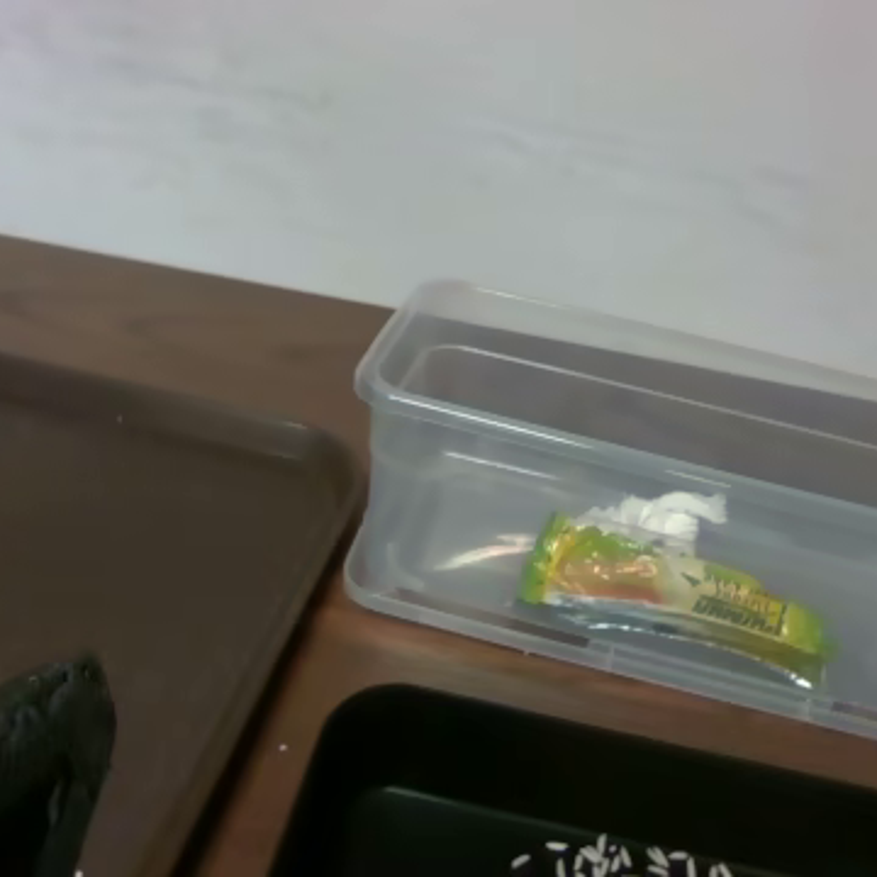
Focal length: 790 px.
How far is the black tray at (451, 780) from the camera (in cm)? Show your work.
Physical size ≈ 16.3 cm
Edge pixels: (305, 781), (827, 781)
Apparent size = 827 - 305 = 522 px
Distance = focal length * physical size / apparent size = 790 * 16.3 / 522 = 24.7 cm
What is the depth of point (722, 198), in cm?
55.7
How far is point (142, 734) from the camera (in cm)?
26.5
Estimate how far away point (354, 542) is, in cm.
34.4
